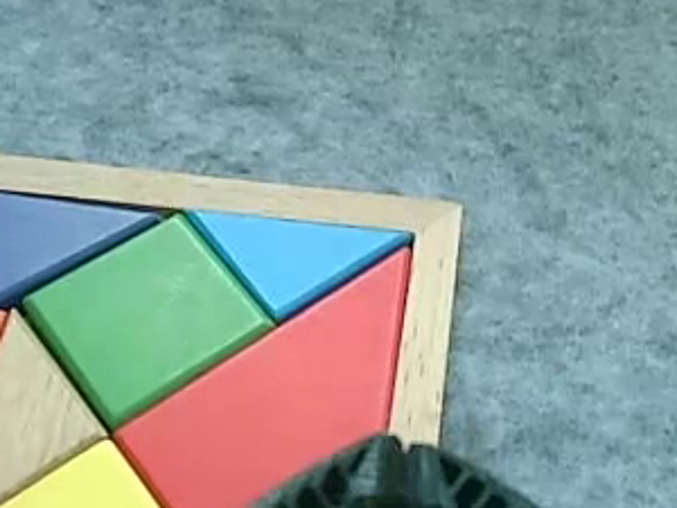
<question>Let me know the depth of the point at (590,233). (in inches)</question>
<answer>Approximately 8.7 inches.</answer>
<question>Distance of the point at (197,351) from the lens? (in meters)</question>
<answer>Looks like 0.196 meters.</answer>
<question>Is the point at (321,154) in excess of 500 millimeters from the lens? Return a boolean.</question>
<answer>false</answer>
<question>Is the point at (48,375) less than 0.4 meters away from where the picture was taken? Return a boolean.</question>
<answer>true</answer>
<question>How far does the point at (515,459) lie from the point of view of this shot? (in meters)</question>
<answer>Around 0.190 meters.</answer>
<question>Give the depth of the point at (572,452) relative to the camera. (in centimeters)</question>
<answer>Approximately 19.0 centimeters.</answer>
